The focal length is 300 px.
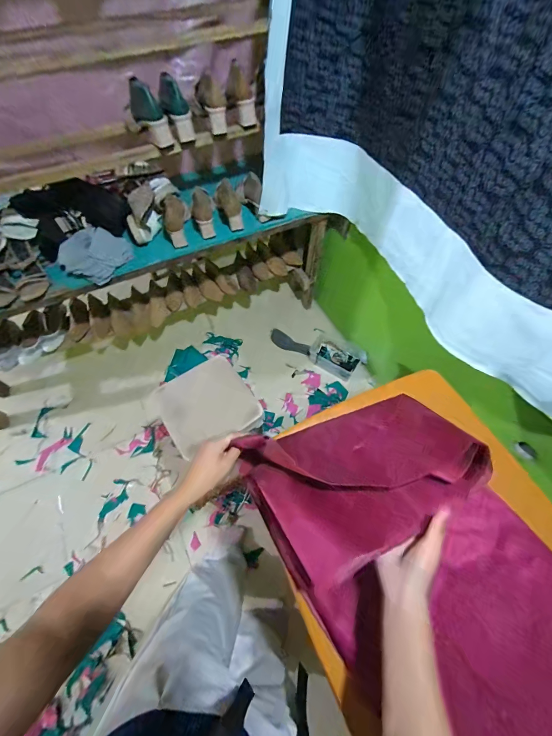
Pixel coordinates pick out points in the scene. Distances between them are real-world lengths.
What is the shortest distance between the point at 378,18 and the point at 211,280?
106.4cm

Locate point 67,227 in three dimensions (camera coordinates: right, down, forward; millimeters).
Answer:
(-686, -461, 989)

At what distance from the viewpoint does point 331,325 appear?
5.353ft

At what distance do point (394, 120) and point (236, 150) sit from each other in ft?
2.344

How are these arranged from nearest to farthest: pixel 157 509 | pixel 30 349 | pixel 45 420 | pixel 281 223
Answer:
pixel 157 509 → pixel 281 223 → pixel 30 349 → pixel 45 420

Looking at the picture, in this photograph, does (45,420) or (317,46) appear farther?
(45,420)

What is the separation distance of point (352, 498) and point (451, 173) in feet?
2.484

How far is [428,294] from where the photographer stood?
85.8 centimetres

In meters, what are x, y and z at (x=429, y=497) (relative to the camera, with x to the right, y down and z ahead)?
(0.216, 0.183, 0.424)

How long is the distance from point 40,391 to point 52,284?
808mm

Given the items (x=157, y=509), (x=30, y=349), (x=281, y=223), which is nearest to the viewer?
(x=157, y=509)

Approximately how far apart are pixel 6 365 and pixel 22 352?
3.66 inches

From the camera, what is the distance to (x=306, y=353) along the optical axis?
151.4 cm

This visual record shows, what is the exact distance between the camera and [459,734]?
42.7 centimetres

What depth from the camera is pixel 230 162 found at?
4.234ft

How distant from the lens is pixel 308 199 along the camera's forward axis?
1.132 m

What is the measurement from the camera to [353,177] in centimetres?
106.0

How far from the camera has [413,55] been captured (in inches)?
27.60

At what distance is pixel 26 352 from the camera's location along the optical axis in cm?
130.0

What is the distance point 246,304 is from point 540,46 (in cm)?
135.2

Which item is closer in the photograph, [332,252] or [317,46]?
[317,46]

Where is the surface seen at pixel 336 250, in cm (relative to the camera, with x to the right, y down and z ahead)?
(26.2, -51.2, 131.2)

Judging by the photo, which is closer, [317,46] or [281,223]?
[317,46]
